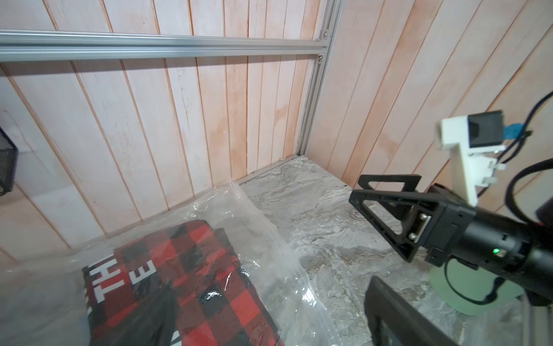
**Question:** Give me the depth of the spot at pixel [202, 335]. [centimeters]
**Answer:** 27.3 centimetres

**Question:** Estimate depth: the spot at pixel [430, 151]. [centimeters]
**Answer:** 53.3 centimetres

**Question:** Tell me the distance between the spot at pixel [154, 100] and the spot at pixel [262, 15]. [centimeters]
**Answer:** 31.0 centimetres

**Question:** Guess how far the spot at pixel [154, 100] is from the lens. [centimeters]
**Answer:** 39.9 centimetres

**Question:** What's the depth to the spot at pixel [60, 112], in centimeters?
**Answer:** 31.3 centimetres

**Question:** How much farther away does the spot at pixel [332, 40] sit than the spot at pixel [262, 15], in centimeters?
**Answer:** 14.0 centimetres

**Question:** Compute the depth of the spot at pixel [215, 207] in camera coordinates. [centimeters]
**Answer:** 55.6 centimetres

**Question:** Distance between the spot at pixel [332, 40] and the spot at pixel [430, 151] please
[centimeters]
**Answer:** 41.8 centimetres

